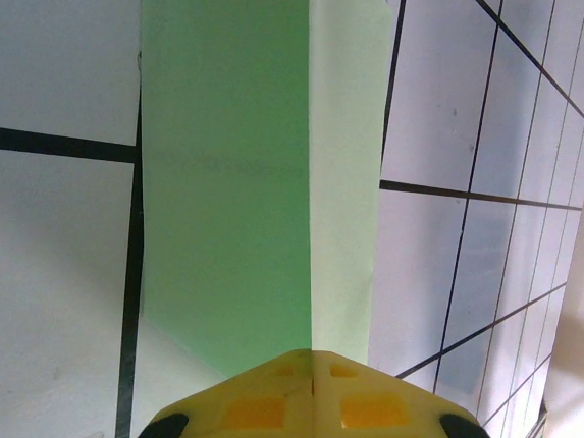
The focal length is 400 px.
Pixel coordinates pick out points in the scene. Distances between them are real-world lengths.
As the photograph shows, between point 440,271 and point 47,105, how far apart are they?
0.205 meters

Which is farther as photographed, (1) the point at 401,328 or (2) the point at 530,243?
(2) the point at 530,243

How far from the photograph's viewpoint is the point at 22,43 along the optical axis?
0.249ft

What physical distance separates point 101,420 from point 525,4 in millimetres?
308

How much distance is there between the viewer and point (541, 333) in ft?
1.531

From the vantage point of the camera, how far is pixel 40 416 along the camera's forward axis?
89mm

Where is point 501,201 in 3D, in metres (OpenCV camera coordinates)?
(0.150, -0.013, 0.284)

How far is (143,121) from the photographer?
94 millimetres

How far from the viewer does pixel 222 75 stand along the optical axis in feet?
0.292

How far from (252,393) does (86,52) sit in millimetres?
75

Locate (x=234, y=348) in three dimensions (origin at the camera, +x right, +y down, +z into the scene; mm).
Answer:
(-14, 33, 102)

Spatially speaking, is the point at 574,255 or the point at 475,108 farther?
the point at 574,255

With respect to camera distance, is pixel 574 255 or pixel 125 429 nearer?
pixel 125 429

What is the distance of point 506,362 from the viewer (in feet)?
1.218

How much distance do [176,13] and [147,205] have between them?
0.044 metres

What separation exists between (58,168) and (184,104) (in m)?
0.029

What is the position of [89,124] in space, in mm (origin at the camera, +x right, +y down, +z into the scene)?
(-43, -20, 86)

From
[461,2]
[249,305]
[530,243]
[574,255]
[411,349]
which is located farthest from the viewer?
[574,255]

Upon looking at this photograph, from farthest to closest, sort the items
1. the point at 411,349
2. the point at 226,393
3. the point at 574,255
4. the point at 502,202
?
the point at 574,255 > the point at 502,202 > the point at 411,349 > the point at 226,393

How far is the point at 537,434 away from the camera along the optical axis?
0.565 m

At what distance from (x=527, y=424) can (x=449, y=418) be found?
0.567 meters

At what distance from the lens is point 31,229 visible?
0.082m

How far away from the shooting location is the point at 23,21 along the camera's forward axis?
0.247 ft
